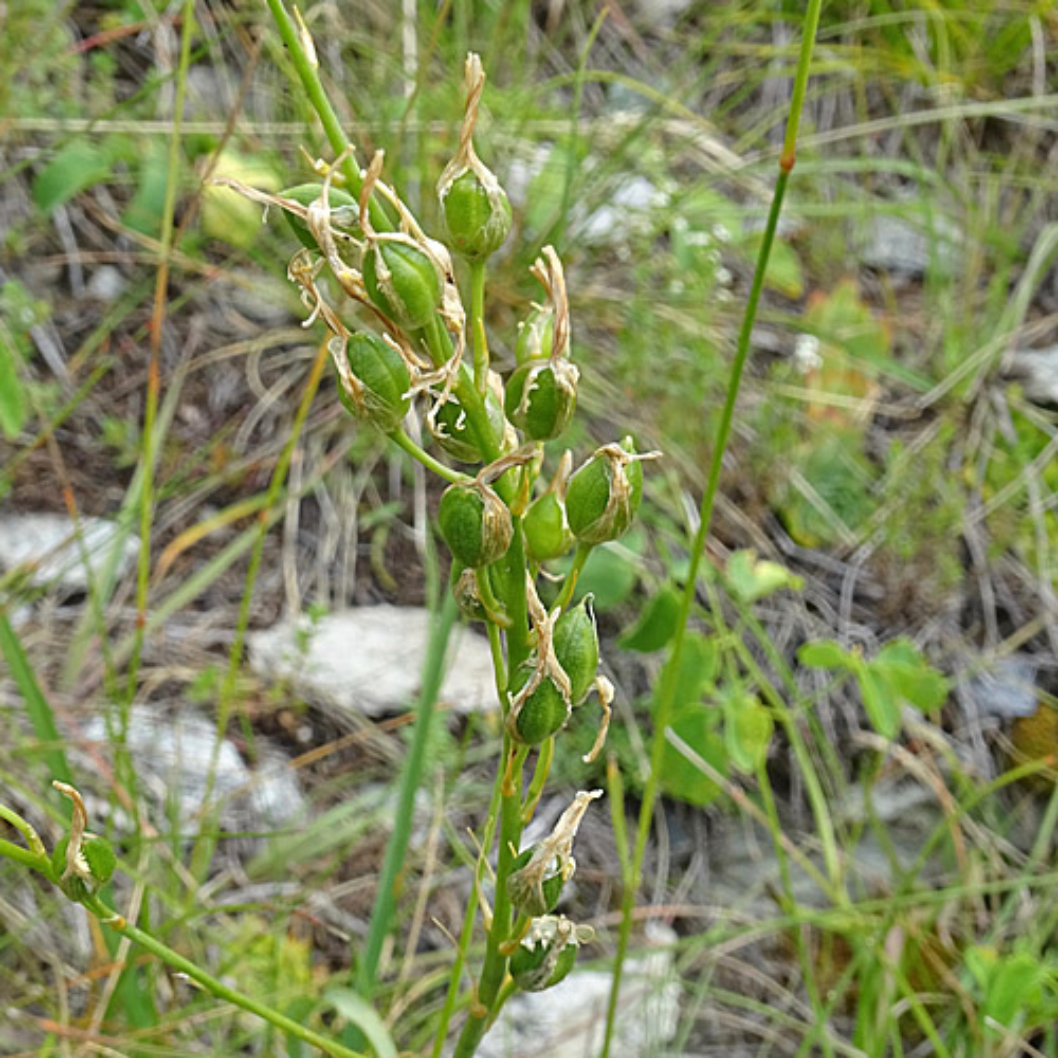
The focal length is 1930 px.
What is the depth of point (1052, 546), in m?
0.319
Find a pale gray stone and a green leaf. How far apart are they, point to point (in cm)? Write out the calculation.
Pale gray stone: pixel (371, 661), depth ≈ 28.8 cm
Green leaf: pixel (703, 748), depth ≈ 27.4 cm
Offset in the image plane ≈ 4.9 cm
Depth offset = 28.8 - 27.4 = 1.4 cm
Total distance = √(offset in the image plane² + depth offset²) = √(4.9² + 1.4²) = 5.1 cm
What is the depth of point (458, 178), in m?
0.157
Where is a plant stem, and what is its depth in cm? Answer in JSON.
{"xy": [407, 796], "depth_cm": 19.9}
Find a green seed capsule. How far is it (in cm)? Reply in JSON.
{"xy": [606, 494], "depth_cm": 16.2}
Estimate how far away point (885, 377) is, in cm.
34.6
